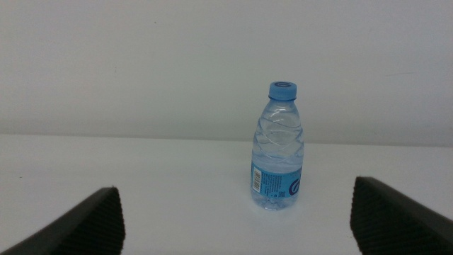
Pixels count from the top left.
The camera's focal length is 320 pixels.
How much farther forward along the gripper's pointing direction is the bottle than the fingertips (cm)? No need to be exact. Say it as you would aloud.
=> Twenty-four centimetres
Can you confirm the bottle lies to the right of the end effector? Answer yes or no.
=> Yes
